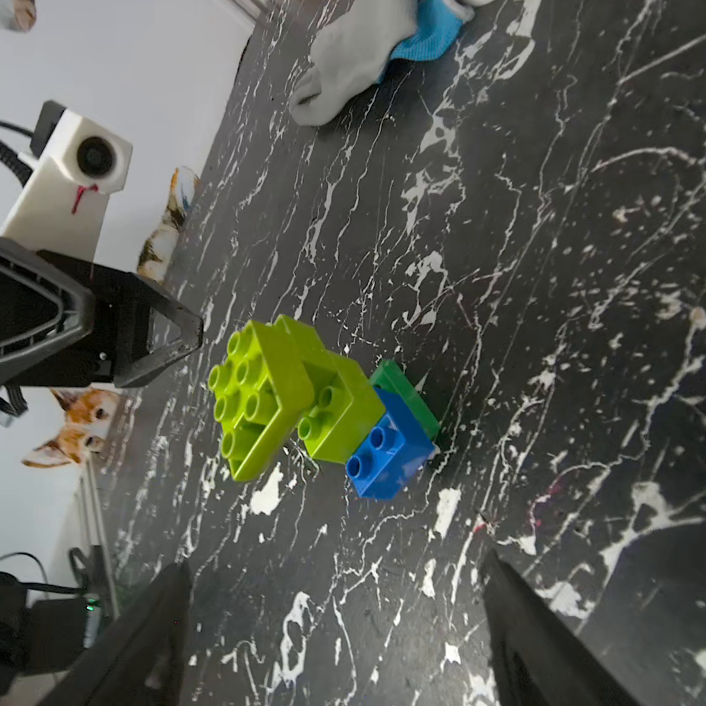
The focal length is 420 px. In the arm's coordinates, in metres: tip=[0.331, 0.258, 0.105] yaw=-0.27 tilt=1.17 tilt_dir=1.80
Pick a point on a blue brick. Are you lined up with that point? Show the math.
Blue brick: pixel (387, 458)
Spot straight below the gripper: (535, 585)
Offset right in the picture: about -0.032 m
Offset up in the picture: about 0.041 m
Picture right, in the arm's axes = (cos(yaw), sin(yaw)) = (cos(-0.27), sin(-0.27)) = (0.964, -0.267)
Picture up, in the arm's axes = (-sin(yaw), cos(yaw)) = (0.267, 0.964)
Move = offset right * picture right + offset up * picture up = -0.032 * (0.964, -0.267) + 0.041 * (0.267, 0.964) = (-0.020, 0.048) m
Goal = tip + move = (0.331, 0.258) + (-0.020, 0.048) = (0.311, 0.306) m
Length of the move = sqrt((-0.020)^2 + 0.048^2) = 0.052 m
Lined up (within 0.02 m)? 0.052 >= 0.02, so no
